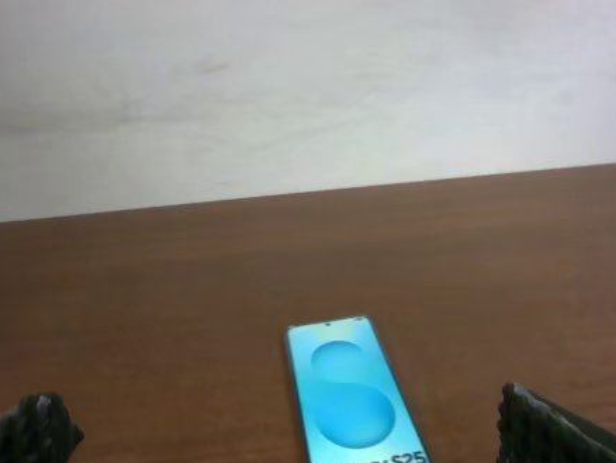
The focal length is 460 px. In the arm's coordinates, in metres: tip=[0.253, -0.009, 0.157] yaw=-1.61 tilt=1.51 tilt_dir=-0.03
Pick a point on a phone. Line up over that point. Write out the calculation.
Phone: at (367, 456)
Where the gripper would land: below the picture
Gap right in the picture ≈ 0.034 m
Gap up in the picture ≈ 0.107 m
Picture right, in the arm's axes = (cos(yaw), sin(yaw)) = (cos(-1.61), sin(-1.61)) = (-0.039, -0.999)
Picture up, in the arm's axes = (-sin(yaw), cos(yaw)) = (0.999, -0.039)
Move = gap right * picture right + gap up * picture up = 0.034 * (-0.039, -0.999) + 0.107 * (0.999, -0.039) = (0.106, -0.038) m
Goal = tip + move = (0.253, -0.009) + (0.106, -0.038) = (0.359, -0.047) m
Distance to move = sqrt(0.106^2 + (-0.038)^2) = 0.113 m
Already lined up (within 0.02 m)? 0.113 >= 0.02, so no
